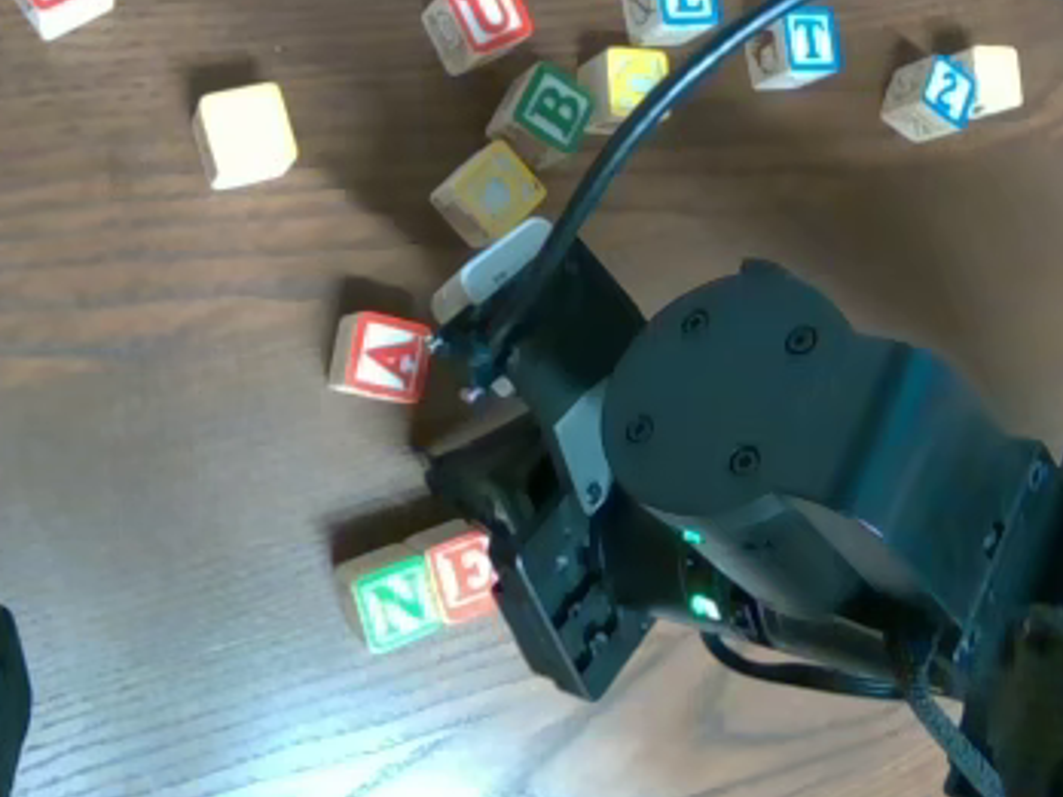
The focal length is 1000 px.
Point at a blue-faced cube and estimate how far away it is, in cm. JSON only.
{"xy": [792, 53], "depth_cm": 45.9}
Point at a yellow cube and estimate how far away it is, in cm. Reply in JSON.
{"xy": [487, 193], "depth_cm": 39.7}
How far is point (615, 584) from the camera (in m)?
0.304
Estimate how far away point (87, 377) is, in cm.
36.5
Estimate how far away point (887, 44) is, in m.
0.522
